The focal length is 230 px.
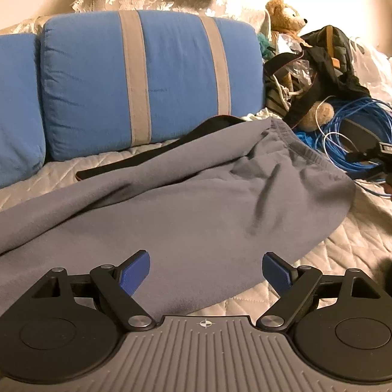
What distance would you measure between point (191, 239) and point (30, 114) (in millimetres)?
375

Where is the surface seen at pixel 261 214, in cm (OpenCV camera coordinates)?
(9.0, 2.5, 30.2)

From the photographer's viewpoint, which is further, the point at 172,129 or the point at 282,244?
the point at 172,129

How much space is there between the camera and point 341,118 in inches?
21.54

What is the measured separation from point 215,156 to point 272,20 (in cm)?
85.6

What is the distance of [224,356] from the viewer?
4.6 cm

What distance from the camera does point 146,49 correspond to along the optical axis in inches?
15.43

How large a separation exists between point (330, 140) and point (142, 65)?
522mm

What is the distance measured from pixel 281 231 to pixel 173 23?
1.631 ft

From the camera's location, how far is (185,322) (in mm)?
60

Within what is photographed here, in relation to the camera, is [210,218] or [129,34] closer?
[210,218]

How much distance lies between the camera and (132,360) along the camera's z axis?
4.4 cm

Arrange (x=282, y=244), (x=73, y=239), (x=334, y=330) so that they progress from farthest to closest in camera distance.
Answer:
(x=282, y=244) > (x=73, y=239) > (x=334, y=330)

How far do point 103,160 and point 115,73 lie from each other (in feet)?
0.579

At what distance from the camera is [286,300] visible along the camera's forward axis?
69mm

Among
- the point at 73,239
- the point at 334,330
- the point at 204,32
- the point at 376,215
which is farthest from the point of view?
the point at 204,32

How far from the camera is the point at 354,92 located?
1.650 feet

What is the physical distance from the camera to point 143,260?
121 mm

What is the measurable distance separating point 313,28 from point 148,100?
117.5cm

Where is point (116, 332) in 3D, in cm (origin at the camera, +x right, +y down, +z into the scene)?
(-2.4, 4.0, 5.4)

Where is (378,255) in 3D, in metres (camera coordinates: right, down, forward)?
(0.284, 0.091, 0.254)

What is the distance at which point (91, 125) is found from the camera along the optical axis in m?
0.389
